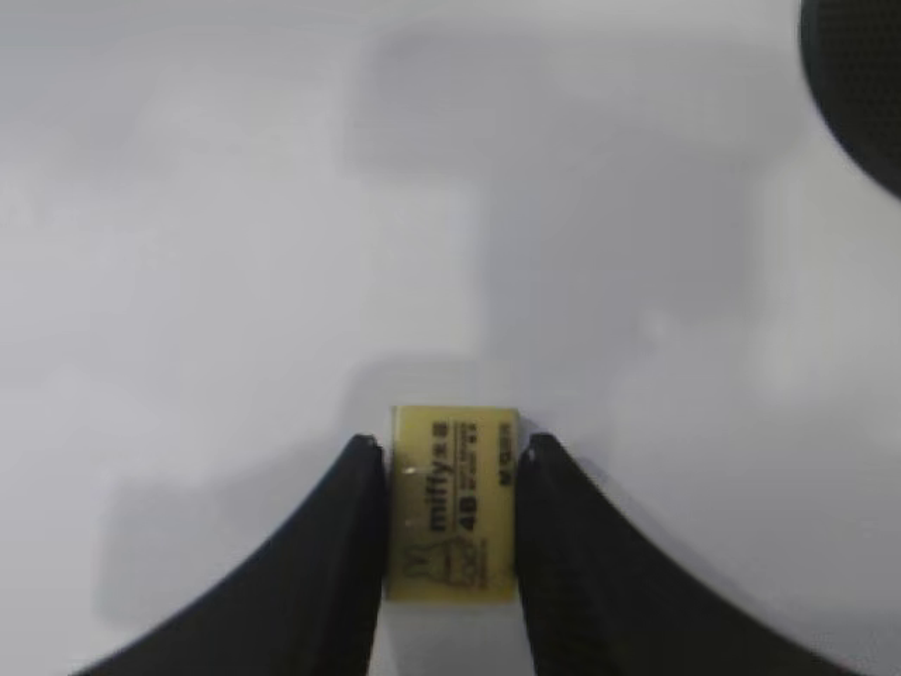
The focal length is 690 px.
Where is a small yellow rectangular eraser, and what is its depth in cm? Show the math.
Location: (452, 500)
Edges: (451, 602), (455, 405)
Span in pixels = √((455 − 451)² + (602 − 405)²) = 197 px
True span ≈ 3.0 cm
Depth = focal length × true span ÷ span in pixels = 690 × 3.0 ÷ 197 = 10.5 cm
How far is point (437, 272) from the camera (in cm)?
13.1
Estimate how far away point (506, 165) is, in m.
0.136
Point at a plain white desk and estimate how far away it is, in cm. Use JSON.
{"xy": [210, 210], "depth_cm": 13.0}
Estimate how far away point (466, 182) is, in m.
0.135
